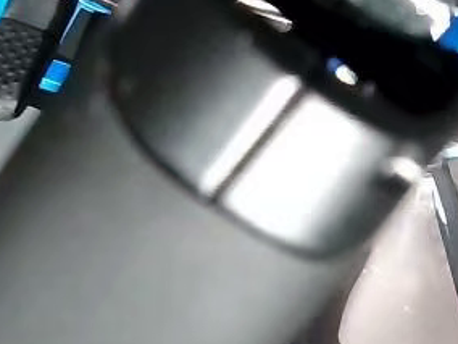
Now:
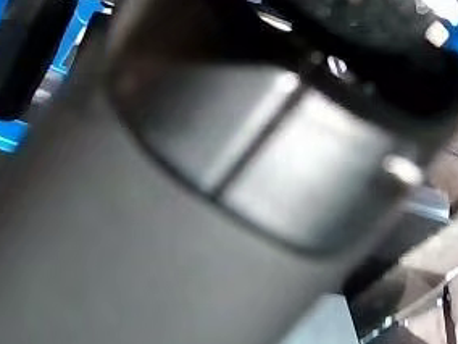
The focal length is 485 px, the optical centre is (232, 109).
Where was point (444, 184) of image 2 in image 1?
hidden
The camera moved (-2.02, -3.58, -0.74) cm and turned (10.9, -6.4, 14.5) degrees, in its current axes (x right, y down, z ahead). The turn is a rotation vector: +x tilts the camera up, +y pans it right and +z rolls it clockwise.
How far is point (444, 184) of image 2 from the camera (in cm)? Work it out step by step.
Same point in image 1: hidden, so can't triangulate
Estimated depth: about 94.4 cm
